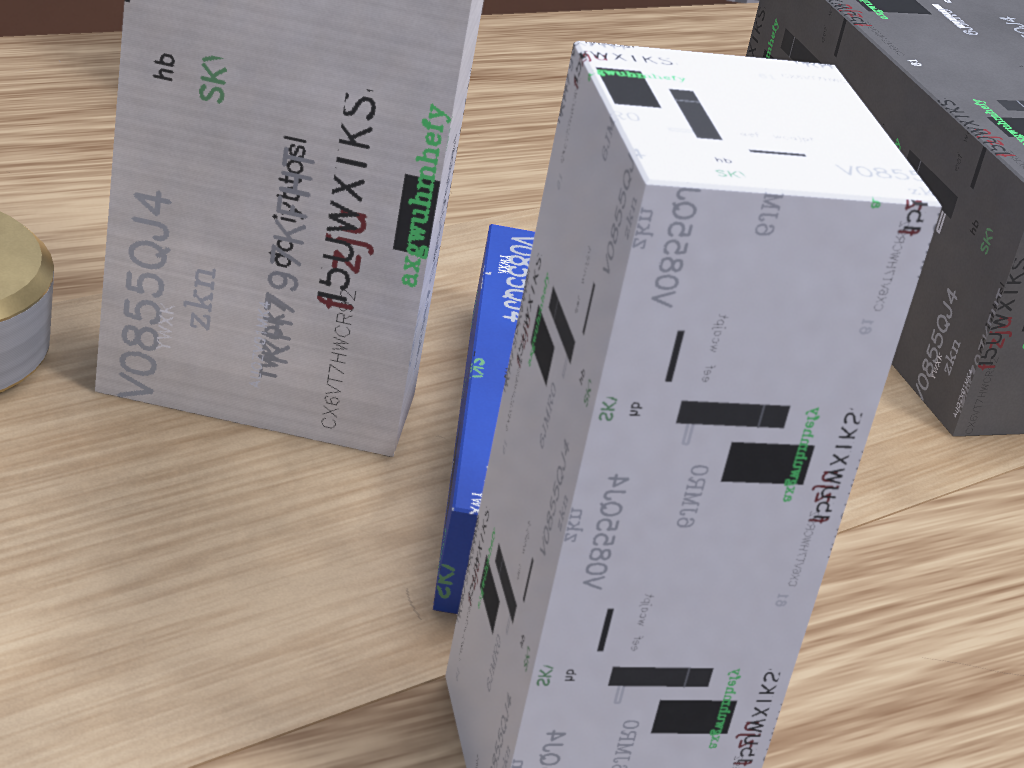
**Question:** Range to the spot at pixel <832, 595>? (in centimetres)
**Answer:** 61.5

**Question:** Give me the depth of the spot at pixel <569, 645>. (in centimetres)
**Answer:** 45.8

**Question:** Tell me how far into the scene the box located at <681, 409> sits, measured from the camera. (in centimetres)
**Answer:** 42.7

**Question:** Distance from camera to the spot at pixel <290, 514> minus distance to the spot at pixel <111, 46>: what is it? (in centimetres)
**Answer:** -26.9

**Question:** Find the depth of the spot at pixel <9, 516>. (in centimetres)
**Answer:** 57.6

